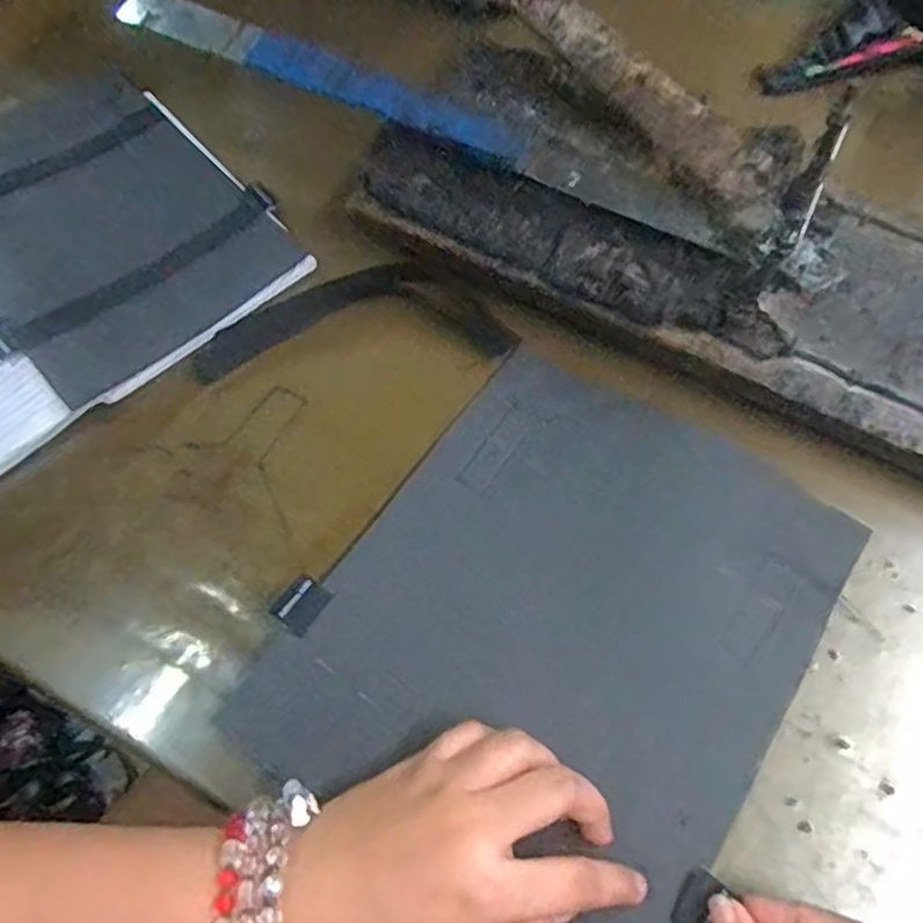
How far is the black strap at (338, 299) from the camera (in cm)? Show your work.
Edge pixels: (192, 369), (518, 338)
Real span ≈ 19.1 cm
Span in the image = √((518 - 192)² + (369 - 338)²) = 327 px
Focal length ≈ 740 px
Depth = focal length × real span / span in the image = 740 × 19.1 / 327 = 43.2 cm
